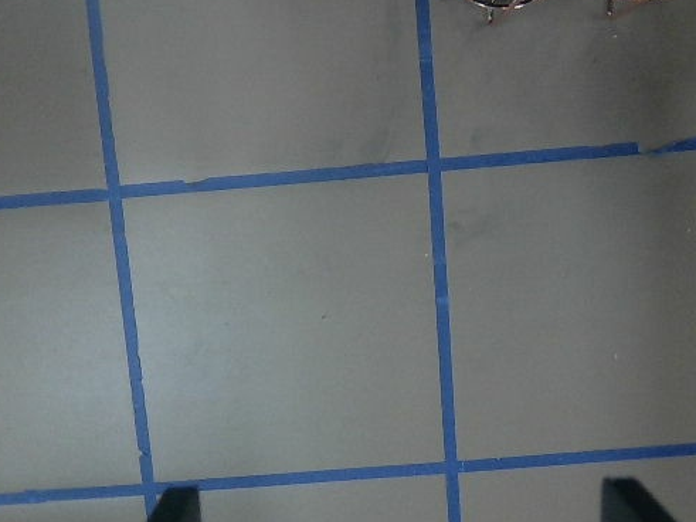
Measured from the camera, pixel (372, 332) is 0.512 m away.
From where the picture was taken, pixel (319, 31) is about 0.479 m away.
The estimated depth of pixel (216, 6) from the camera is 0.478 m.
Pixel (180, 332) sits 0.515 m from the camera.
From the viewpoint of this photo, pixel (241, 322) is 0.513 m away.
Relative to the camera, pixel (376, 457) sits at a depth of 0.527 m.
